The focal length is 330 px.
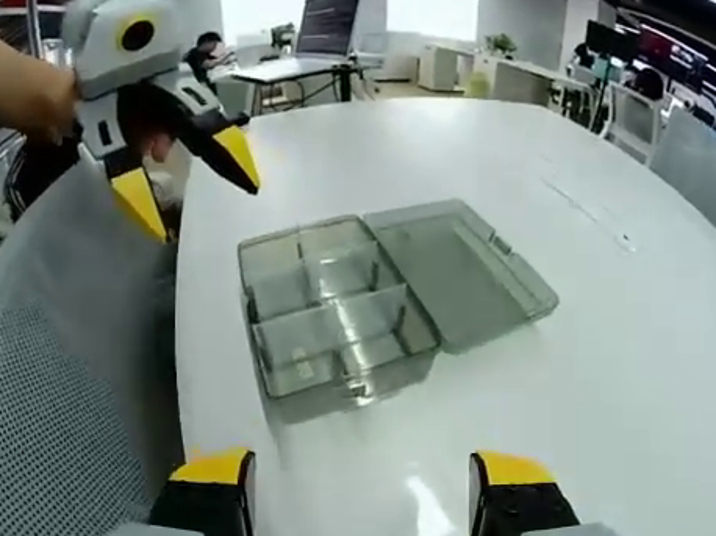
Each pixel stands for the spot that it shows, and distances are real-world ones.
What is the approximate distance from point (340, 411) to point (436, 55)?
4.999 m

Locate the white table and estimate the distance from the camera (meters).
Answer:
(607, 382), 0.221 meters

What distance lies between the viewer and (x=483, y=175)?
0.493 meters

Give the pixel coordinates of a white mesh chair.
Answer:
[27,397]

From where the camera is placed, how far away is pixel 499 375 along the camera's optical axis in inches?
9.20

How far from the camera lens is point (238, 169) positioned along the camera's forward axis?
185 mm

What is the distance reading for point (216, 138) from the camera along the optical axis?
0.182 m

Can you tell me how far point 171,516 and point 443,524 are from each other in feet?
0.562

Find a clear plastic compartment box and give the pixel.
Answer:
(332,318)

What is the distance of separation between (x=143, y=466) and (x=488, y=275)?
0.334 metres

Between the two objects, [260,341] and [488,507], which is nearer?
[488,507]

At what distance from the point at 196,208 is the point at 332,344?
0.315m

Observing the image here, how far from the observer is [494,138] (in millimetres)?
646

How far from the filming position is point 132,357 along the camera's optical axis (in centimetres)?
24.2

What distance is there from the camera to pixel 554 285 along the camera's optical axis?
1.015 ft

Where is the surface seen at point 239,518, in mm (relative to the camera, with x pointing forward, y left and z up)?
(61, 30, -62)

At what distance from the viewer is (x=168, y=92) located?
7.00 inches

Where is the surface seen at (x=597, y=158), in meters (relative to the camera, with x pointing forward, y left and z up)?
(0.658, -0.619, 0.306)

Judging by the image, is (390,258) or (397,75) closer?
(390,258)

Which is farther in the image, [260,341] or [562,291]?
[562,291]
